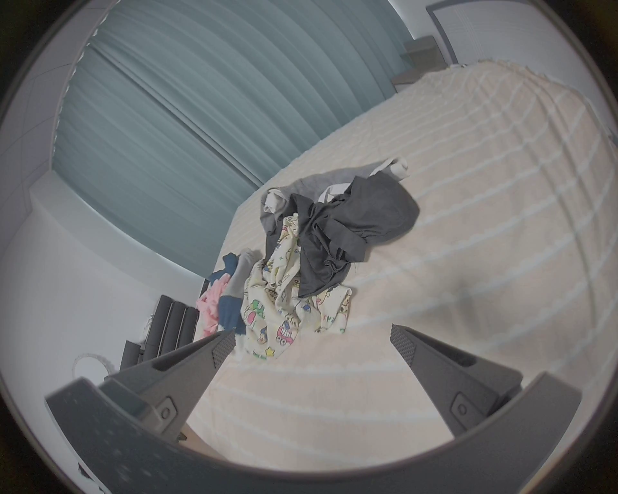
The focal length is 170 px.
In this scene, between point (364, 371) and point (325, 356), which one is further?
point (325, 356)

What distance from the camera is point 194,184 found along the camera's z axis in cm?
122.3

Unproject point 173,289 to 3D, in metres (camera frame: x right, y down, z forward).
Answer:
(-1.646, 0.520, 1.652)

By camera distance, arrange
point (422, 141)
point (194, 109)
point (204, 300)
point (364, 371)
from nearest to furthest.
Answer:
1. point (364, 371)
2. point (422, 141)
3. point (204, 300)
4. point (194, 109)

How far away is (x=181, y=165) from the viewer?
1075 millimetres

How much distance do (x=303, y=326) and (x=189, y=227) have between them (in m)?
1.787

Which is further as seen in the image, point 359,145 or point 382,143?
point 359,145

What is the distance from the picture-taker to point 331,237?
33.0 centimetres

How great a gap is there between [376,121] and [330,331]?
34.15 inches

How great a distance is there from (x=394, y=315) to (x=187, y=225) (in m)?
1.917

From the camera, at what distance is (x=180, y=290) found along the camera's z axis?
1729mm

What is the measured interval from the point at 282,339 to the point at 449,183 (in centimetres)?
50.0

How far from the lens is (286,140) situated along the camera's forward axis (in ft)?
3.642

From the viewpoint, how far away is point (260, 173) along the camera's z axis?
1.262 metres

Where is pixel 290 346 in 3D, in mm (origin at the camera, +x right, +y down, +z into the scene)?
(-38, 215, 326)

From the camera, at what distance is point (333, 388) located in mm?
225

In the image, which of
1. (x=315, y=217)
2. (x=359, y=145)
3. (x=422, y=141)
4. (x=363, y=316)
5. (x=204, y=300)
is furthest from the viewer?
(x=359, y=145)

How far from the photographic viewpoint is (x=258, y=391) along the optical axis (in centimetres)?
30.3

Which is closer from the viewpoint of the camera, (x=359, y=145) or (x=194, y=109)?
(x=359, y=145)

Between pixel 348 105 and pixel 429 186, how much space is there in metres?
1.107

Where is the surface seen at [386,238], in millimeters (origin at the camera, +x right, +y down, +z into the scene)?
(138, -15, 279)

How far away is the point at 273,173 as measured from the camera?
1280mm

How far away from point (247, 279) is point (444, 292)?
0.477m
